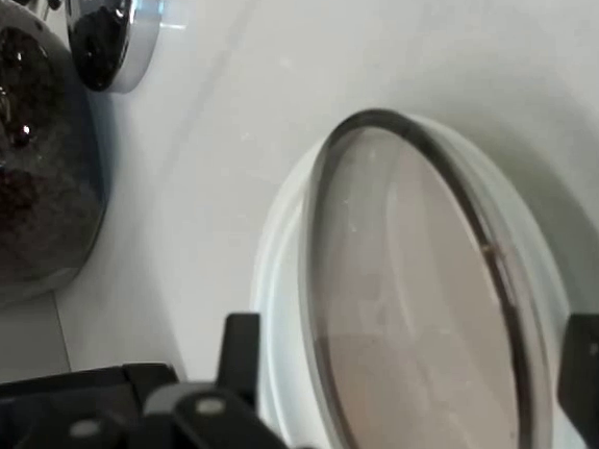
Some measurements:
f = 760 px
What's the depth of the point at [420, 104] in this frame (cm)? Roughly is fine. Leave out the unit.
24

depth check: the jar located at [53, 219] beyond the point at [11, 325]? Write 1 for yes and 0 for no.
0

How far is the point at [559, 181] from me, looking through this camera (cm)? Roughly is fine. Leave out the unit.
19

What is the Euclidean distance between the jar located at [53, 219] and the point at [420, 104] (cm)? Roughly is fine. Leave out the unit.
31

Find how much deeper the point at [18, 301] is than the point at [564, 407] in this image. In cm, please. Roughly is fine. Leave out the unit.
42

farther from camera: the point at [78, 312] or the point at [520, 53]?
point at [78, 312]

